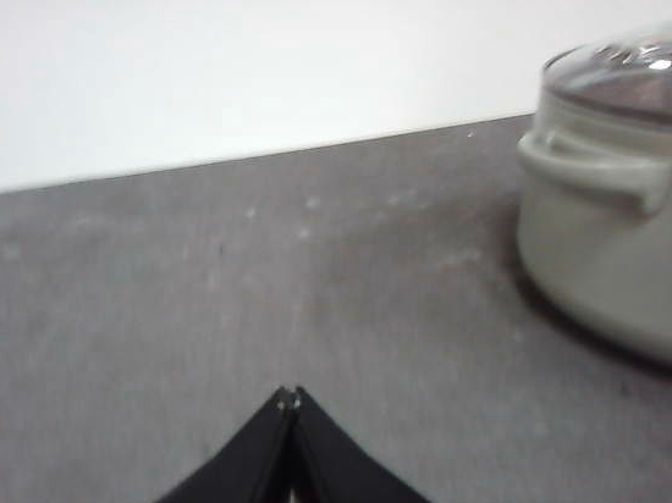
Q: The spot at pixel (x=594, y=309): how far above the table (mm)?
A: 30
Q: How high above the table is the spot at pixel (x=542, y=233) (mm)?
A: 59
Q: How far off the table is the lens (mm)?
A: 216
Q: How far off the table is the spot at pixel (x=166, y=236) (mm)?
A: 0
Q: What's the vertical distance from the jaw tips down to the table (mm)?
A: 125
